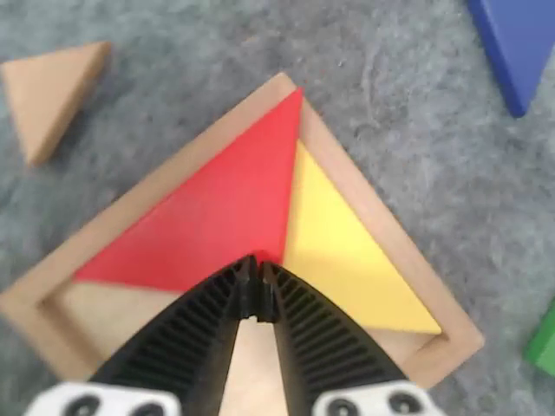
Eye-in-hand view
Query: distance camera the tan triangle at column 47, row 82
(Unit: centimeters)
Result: Roughly 12.4cm from the viewpoint.
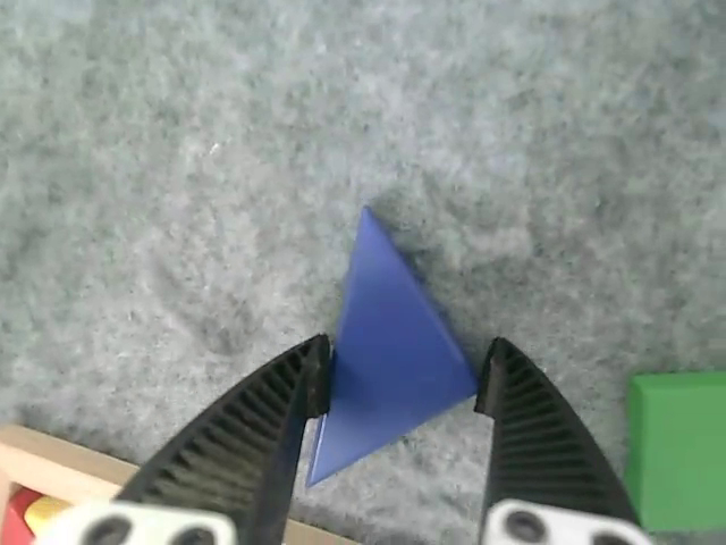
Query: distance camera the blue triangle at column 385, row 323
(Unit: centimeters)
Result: Roughly 11.2cm from the viewpoint.
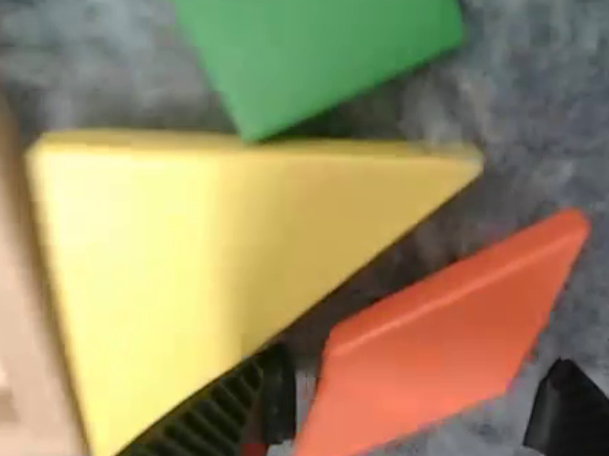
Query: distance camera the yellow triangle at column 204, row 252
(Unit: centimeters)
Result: Roughly 10.7cm from the viewpoint.
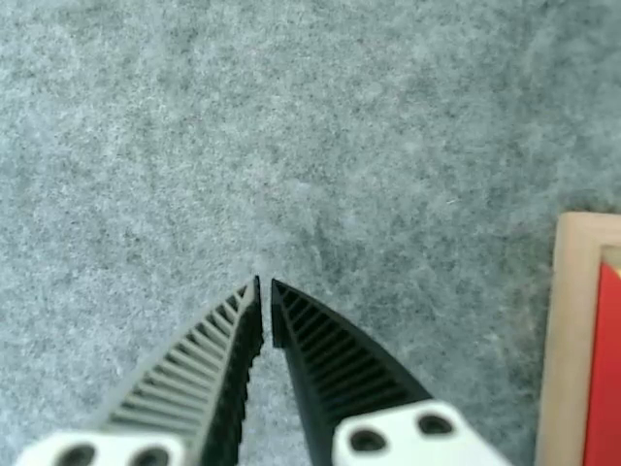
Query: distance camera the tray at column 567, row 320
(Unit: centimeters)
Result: Roughly 13.8cm from the viewpoint.
